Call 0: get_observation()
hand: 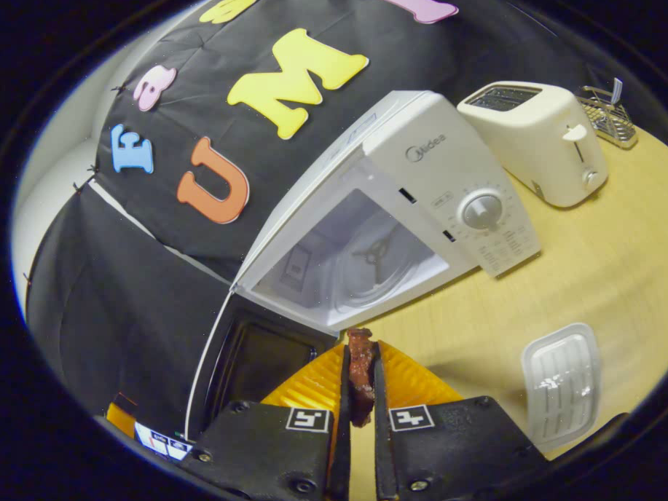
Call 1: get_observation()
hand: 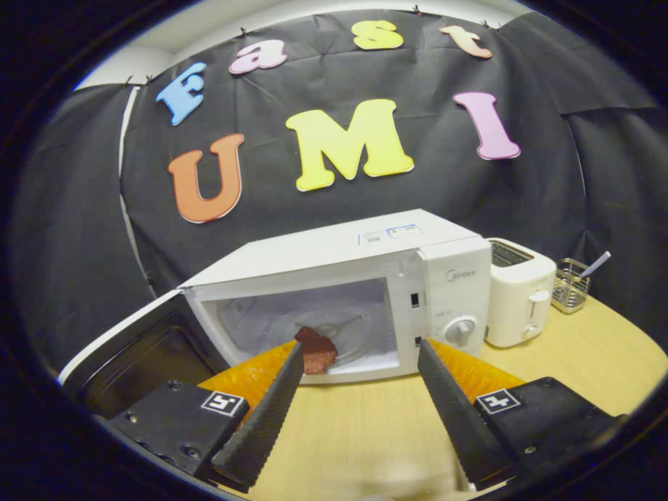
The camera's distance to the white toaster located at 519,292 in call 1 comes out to 25.2 cm.
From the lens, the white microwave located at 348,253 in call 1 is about 26.1 cm away.
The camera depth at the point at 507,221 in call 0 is 17.2 cm.
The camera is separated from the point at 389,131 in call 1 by 59.1 cm.
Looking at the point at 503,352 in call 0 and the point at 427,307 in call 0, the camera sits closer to the point at 503,352 in call 0.
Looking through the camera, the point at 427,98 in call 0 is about 12.3 cm away.
